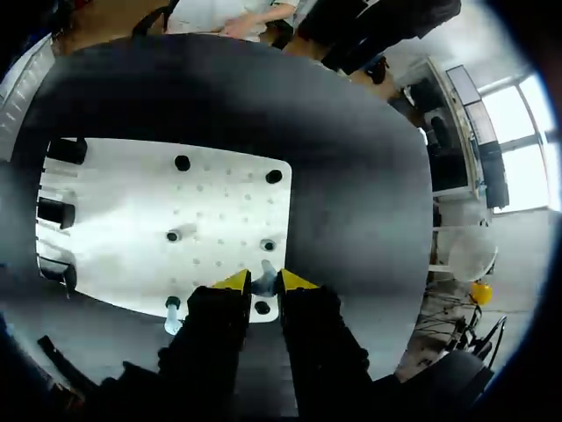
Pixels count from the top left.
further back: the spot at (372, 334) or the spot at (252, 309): The spot at (372, 334).
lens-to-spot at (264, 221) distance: 16.6 centimeters.
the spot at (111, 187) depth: 12.1 centimeters.
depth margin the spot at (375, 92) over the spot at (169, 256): 131.3 centimeters.
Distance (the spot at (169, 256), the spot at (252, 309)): 9.0 centimeters.
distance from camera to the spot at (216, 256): 15.0 centimeters.
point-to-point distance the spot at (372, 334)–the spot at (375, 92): 206.8 centimeters.
